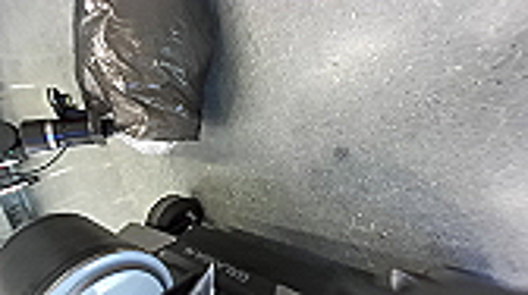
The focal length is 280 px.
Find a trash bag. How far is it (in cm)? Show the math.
Pixel: (152, 67)
Edges: (77, 70), (202, 70)
Apparent size = 202 - 77 = 125 px
Actual size ≈ 20.1 cm
Depth = focal length · actual size / apparent size = 280 · 20.1 / 125 = 45.0 cm
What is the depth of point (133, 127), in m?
0.460
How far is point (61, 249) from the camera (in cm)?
25.2
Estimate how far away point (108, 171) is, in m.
1.076
